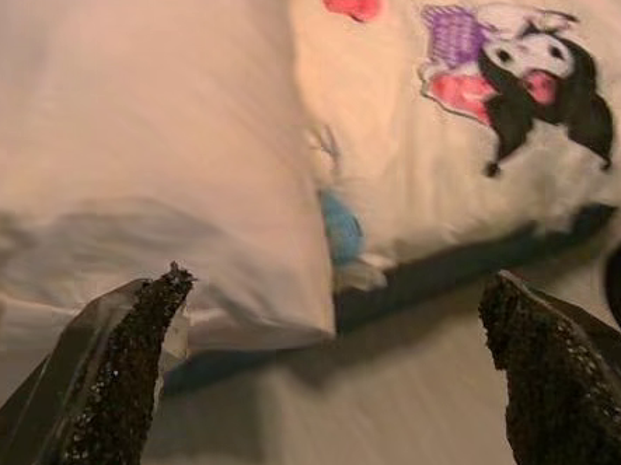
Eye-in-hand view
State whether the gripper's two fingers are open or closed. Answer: The gripper's fingers are open, with a wide gap between them.
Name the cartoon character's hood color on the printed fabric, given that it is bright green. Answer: The character's hood is black, not bright green.
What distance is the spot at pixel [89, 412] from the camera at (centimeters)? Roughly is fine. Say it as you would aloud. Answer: seven centimetres
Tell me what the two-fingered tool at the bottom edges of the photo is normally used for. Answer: It is normally used for grasping and picking up objects.
